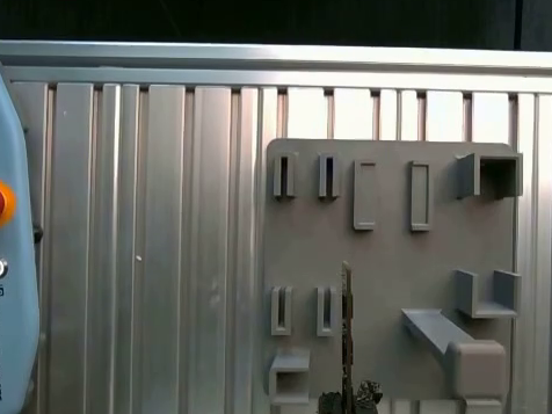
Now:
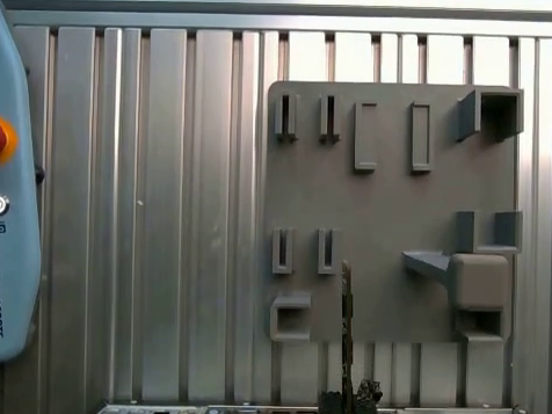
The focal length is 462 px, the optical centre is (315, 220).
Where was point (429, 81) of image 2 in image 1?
[428, 138]
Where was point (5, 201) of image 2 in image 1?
[3, 263]
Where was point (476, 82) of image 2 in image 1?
[475, 140]
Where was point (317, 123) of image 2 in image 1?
[315, 183]
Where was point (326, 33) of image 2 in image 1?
[325, 88]
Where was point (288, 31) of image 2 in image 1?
[286, 87]
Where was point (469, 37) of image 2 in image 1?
[468, 93]
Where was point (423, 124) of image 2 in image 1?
[422, 184]
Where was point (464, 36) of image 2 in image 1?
[463, 92]
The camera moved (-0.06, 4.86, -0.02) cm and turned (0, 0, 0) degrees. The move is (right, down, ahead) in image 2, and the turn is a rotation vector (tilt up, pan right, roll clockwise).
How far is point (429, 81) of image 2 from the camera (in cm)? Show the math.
Match in image 1: (428, 138)
Lens distortion: small
Without the rotation = (428, 138) rotated by (0, 0, 0) degrees = (428, 138)
Shift in y = 138 - 81 = 57 px
Pixels from centre = 138 - 220 = -82 px
Depth = (focal length * move down - pixels from centre * move ahead) / shift = (462 * 4.86 - (-82) * (-0.02)) / 57 = (2245.32 - 1.64) / 57 = 2243.68 / 57 = 39.4 cm
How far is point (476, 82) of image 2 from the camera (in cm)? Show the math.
Match in image 1: (475, 140)
Lens distortion: small
Without the rotation = (475, 140) rotated by (0, 0, 0) degrees = (475, 140)
Shift in y = 140 - 82 = 58 px
Pixels from centre = 140 - 220 = -80 px
Depth = (focal length * move down - pixels from centre * move ahead) / shift = (462 * 4.86 - (-80) * (-0.02)) / 58 = (2245.32 - 1.6) / 58 = 2243.72 / 58 = 38.7 cm
